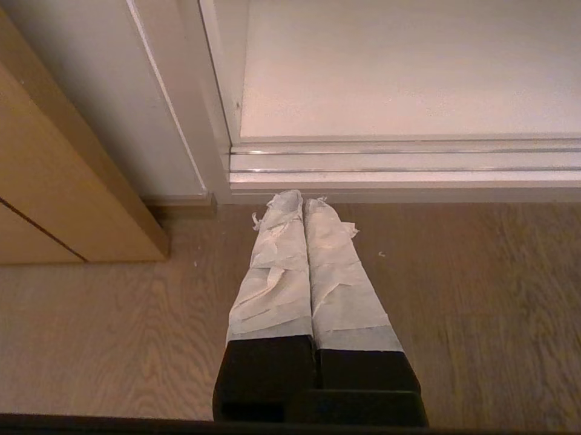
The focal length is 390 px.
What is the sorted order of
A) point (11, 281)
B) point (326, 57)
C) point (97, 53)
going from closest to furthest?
1. point (97, 53)
2. point (11, 281)
3. point (326, 57)

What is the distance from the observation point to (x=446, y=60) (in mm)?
873

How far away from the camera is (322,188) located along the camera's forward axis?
30.22 inches

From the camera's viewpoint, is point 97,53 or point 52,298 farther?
point 52,298

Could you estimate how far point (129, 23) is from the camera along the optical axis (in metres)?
0.41

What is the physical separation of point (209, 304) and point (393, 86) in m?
0.58

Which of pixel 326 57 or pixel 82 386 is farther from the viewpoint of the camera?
pixel 326 57

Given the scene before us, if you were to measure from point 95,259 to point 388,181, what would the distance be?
57.5cm

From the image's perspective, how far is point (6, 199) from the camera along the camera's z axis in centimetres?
50.0

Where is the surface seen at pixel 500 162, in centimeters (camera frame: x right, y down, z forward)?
(39.5, -10.5, 77.3)

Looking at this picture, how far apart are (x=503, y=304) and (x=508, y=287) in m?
0.04

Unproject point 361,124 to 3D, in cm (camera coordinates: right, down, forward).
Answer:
(13.9, -18.5, 80.2)

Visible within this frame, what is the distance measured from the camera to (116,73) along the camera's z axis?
464 mm

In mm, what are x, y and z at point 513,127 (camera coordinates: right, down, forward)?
(433, -176, 799)

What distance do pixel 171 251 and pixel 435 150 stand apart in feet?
1.80

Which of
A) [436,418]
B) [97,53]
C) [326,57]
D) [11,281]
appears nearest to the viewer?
[97,53]

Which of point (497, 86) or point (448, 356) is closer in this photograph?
point (448, 356)

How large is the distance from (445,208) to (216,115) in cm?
48.5

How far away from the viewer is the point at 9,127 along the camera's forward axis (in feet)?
1.22

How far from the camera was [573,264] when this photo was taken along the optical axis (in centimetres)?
76.1

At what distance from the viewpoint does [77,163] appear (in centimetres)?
43.5

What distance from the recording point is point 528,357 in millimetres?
687

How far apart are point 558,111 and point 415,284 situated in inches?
17.94
